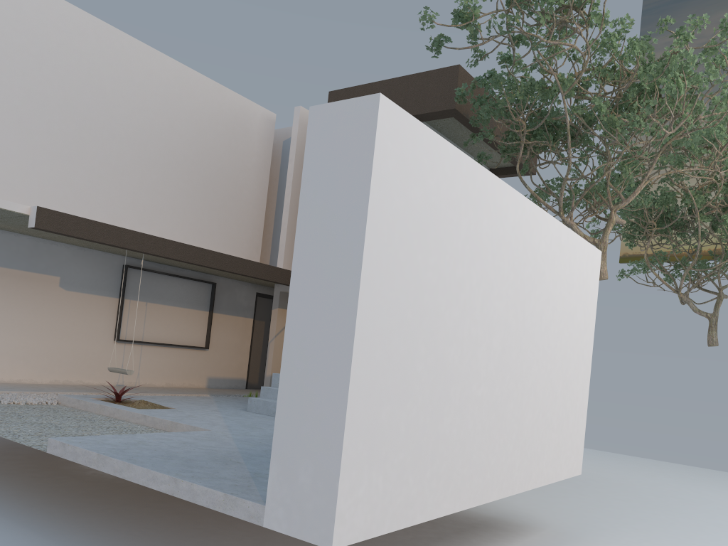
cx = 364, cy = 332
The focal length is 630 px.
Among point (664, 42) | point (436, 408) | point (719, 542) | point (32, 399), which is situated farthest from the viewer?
point (664, 42)

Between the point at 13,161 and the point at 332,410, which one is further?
the point at 13,161

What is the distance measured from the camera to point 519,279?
4.90 meters

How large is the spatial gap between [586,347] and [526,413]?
1647 millimetres

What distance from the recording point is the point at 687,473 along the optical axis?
1234 cm

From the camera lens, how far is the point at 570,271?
5879mm

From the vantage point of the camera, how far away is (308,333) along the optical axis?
339 centimetres

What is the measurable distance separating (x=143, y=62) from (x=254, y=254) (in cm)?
403

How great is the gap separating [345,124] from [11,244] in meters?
7.58

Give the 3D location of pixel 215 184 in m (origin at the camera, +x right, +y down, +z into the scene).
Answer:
(-2.85, -2.83, 12.01)

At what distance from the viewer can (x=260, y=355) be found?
43.8 ft

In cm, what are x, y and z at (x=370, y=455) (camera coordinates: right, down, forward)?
(4, 67, 340)

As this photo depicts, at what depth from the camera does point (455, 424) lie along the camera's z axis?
13.7 ft

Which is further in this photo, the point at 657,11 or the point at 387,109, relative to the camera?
the point at 657,11

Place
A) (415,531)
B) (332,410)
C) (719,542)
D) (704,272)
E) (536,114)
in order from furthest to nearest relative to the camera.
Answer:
1. (704,272)
2. (536,114)
3. (719,542)
4. (415,531)
5. (332,410)

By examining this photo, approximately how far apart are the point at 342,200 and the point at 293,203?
9.54 meters

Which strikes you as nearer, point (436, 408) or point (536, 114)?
point (436, 408)

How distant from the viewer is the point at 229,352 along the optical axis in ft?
41.3

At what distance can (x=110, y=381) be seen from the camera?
10491 mm

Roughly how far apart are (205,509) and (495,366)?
323 cm

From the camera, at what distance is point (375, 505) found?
136 inches

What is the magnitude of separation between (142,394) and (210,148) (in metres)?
4.94

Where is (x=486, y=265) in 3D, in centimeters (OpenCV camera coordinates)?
(86, -47, 441)
